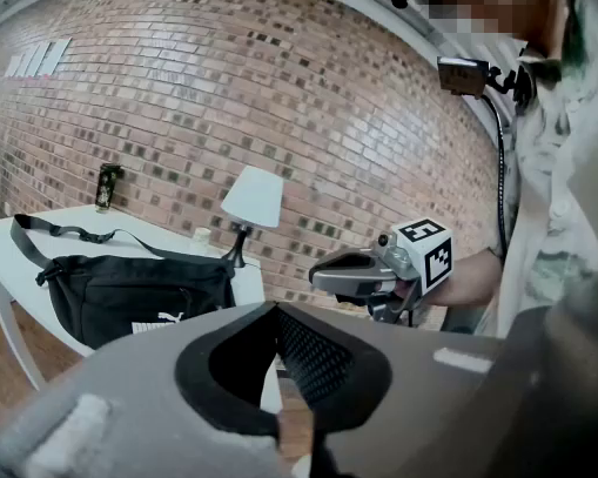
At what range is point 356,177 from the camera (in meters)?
0.806

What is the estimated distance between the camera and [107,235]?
33.8cm

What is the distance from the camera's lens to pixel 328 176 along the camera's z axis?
767 millimetres

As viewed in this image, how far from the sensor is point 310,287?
2.919ft

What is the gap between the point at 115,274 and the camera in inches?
8.95

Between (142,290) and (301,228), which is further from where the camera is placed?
(301,228)

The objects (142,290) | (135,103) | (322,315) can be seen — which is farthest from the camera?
(135,103)

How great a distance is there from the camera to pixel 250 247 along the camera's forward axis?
75.5 centimetres

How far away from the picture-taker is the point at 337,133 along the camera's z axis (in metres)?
0.725

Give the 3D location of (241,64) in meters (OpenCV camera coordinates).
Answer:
(-0.223, -0.755, 0.524)

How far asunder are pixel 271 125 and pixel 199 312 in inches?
28.12

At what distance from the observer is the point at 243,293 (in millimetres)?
489

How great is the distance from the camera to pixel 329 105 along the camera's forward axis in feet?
2.230

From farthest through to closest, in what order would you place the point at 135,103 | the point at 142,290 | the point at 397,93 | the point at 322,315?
the point at 397,93 > the point at 135,103 > the point at 142,290 > the point at 322,315

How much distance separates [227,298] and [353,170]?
745 millimetres

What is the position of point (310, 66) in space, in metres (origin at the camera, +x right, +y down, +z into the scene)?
(0.085, -0.789, 0.605)

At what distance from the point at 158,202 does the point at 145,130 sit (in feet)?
1.069

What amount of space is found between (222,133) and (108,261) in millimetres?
608

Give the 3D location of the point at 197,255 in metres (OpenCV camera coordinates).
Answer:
(-0.333, 0.061, 0.532)

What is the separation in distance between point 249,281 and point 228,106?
699 millimetres

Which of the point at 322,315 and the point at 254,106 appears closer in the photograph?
the point at 322,315

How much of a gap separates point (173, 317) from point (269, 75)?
0.913m

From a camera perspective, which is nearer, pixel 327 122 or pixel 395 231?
pixel 395 231
